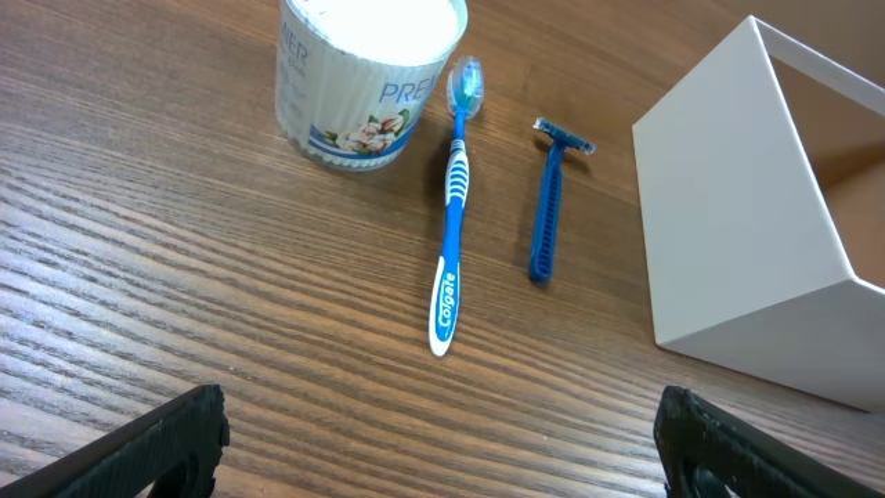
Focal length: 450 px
Prompt: depth from camera for the blue-and-white toothbrush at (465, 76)
Use cm. Format: JSON
Response: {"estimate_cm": 27.5}

Prompt: Tell me how much farther the gripper must advance to line up with the box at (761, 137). Use cm. Format: JSON
Response: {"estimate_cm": 16.6}

Prompt: Could you tell me how far to the left or right the box is from the fingers? Use cm. Format: JSON Use signs: + is left.
Response: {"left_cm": -16.8}

Prompt: The blue-and-white toothbrush on the left side of the tool? Format: JSON
Response: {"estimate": false}

